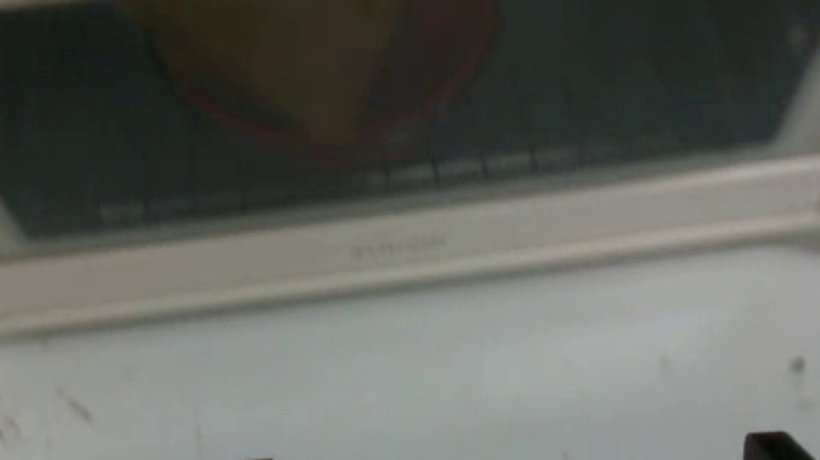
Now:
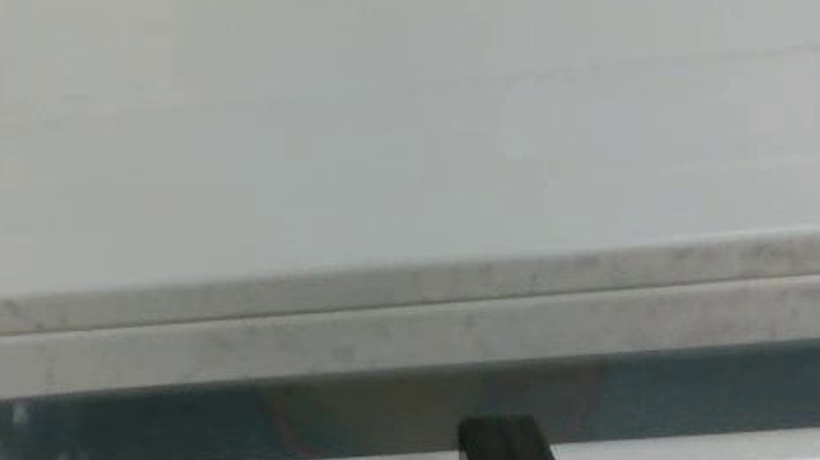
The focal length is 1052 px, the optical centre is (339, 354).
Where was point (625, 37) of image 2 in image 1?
out of view
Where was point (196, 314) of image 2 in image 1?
out of view
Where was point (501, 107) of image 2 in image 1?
out of view
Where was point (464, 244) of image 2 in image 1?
out of view
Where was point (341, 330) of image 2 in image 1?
out of view
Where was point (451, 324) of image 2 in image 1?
out of view
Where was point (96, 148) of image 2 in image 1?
out of view
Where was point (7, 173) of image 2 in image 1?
out of view
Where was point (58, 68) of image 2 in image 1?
out of view
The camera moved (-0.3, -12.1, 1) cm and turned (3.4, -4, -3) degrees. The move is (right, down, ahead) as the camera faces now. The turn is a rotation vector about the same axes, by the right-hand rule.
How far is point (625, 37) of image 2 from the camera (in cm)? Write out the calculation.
In image 1: out of view, so can't triangulate
Depth by eye ≈ 27.3 cm
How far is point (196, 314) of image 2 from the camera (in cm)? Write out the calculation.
In image 1: out of view, so can't triangulate
Depth by eye ≈ 26.0 cm
